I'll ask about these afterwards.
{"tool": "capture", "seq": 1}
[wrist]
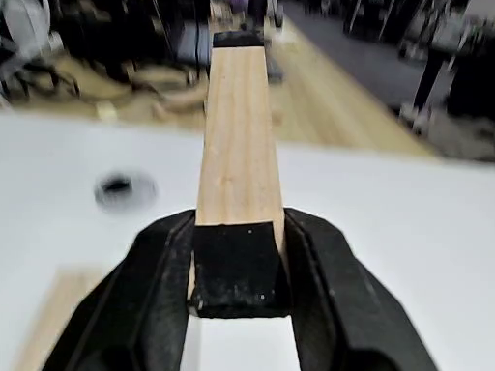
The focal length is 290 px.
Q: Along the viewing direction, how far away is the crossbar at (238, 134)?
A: 12.5 cm
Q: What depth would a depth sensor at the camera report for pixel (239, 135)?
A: 12.4 cm
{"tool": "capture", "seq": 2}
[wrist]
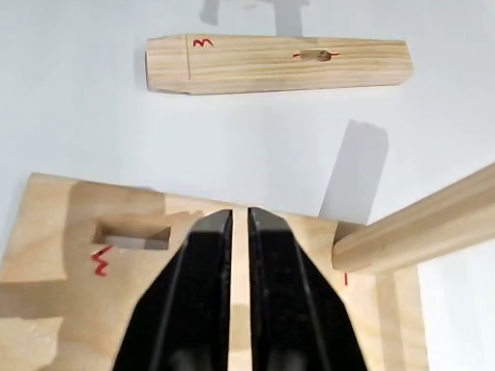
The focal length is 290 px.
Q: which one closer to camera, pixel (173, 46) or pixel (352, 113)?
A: Pixel (173, 46)
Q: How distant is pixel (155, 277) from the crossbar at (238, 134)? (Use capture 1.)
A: 7.7 cm
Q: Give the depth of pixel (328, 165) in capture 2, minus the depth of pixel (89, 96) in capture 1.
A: -21.6 cm
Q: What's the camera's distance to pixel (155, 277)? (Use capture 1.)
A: 6.2 cm
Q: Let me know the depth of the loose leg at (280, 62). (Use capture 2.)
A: 22.6 cm
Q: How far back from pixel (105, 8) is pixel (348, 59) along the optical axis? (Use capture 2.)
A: 3.5 cm
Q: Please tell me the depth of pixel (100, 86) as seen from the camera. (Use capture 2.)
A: 19.4 cm
